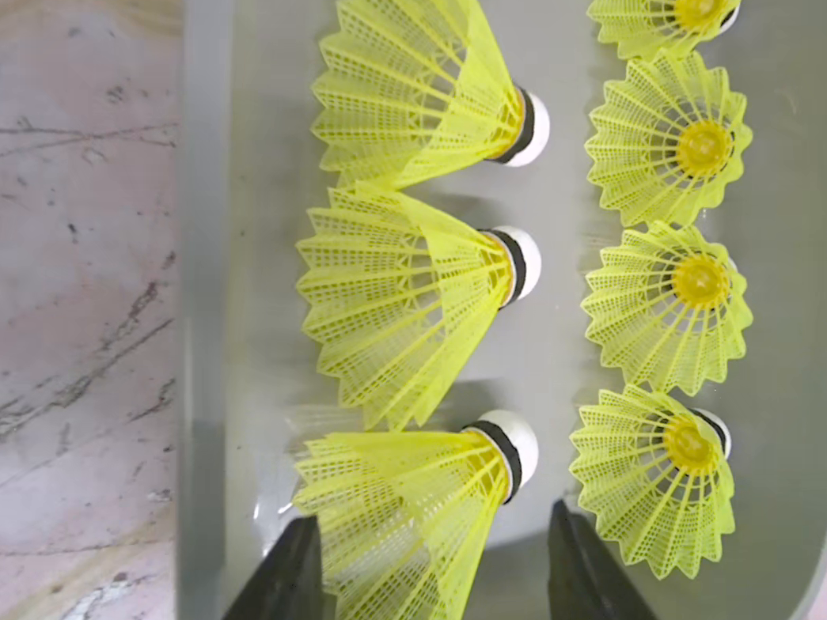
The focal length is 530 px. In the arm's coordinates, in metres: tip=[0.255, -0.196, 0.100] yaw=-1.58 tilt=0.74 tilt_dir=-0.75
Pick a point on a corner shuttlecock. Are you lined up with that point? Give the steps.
Corner shuttlecock: at (394, 485)
Going straight down, the gripper lands at: (311, 446)
Offset right in the image ≈ 0.016 m
Offset up in the image ≈ -0.007 m
Image right, in the arm's axes = (cos(yaw), sin(yaw)) = (cos(-1.58), sin(-1.58)) = (-0.009, -1.000)
Image up, in the arm's axes = (-sin(yaw), cos(yaw)) = (1.000, -0.009)
Move = offset right × image right + offset up × image up = 0.016 × (-0.009, -1.000) + (-0.007) × (1.000, -0.009) = (-0.007, -0.016) m
New position = tip + move = (0.255, -0.196) + (-0.007, -0.016) = (0.248, -0.212) m
Length of the move = √((-0.007)² + (-0.016)²) = 0.017 m
Lined up (within 0.02 m)? 0.017 < 0.02, so yes
